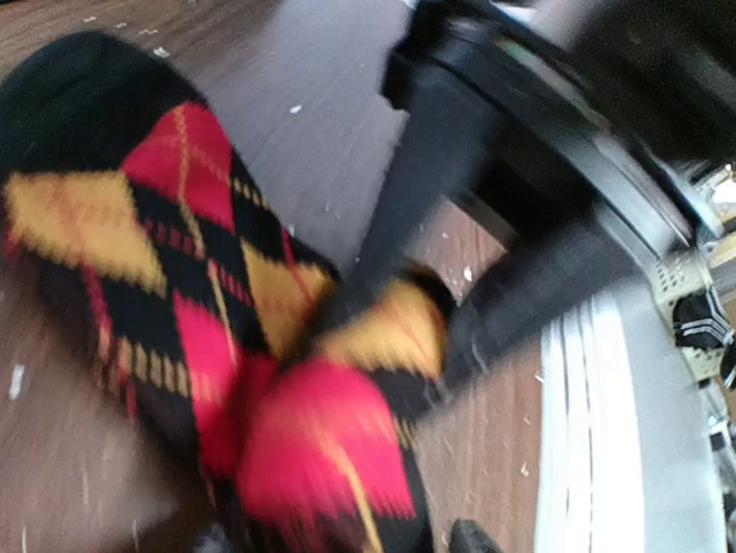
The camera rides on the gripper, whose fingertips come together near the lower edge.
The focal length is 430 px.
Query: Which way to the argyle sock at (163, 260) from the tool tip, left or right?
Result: Should be left.
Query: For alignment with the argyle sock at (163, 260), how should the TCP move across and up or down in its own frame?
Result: Shift 45 millimetres to the left and 57 millimetres up.
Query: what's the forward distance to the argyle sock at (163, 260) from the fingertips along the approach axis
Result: 36 millimetres from the fingertips.
